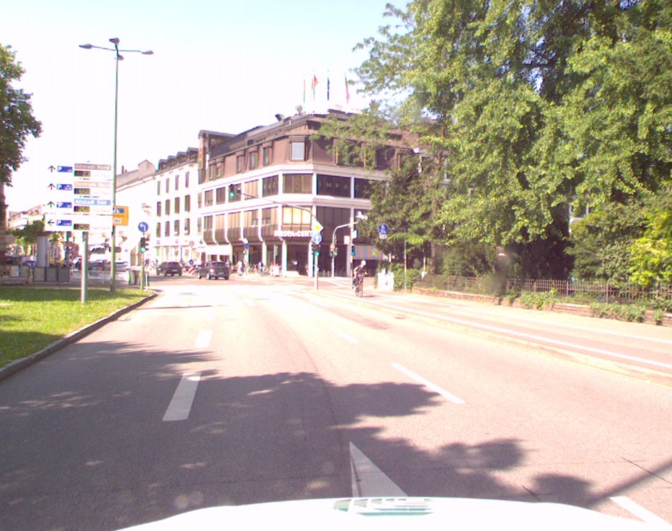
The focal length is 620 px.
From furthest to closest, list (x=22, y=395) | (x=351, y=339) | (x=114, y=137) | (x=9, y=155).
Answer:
(x=9, y=155) → (x=114, y=137) → (x=351, y=339) → (x=22, y=395)

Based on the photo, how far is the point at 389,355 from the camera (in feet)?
35.8

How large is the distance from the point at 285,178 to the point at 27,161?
960 inches

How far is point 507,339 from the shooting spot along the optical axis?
13.0m

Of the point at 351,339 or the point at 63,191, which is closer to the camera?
the point at 351,339

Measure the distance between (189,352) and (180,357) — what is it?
633 millimetres

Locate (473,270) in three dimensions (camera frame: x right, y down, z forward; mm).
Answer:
(6254, 238, 27587)

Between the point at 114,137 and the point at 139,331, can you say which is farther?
the point at 114,137

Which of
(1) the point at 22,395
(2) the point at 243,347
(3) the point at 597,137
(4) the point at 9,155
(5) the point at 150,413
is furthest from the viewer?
(4) the point at 9,155

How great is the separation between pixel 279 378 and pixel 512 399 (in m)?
3.15

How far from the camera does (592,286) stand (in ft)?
59.6

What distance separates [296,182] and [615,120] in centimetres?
4870

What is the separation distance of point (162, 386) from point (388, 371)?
312 centimetres

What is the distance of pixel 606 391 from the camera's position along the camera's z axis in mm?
7668

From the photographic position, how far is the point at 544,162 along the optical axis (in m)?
19.0

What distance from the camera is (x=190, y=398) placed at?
7.50 metres

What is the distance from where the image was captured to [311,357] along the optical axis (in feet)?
35.2

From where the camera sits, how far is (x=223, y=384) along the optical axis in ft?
27.3

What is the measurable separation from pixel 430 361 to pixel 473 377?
1.45 m

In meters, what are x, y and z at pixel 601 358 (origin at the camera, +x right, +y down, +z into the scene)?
(4.33, 1.49, 9.87)

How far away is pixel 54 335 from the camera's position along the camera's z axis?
42.4 ft

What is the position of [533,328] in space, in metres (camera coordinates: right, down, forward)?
(4.76, 1.48, 14.61)

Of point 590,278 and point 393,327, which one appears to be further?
point 590,278
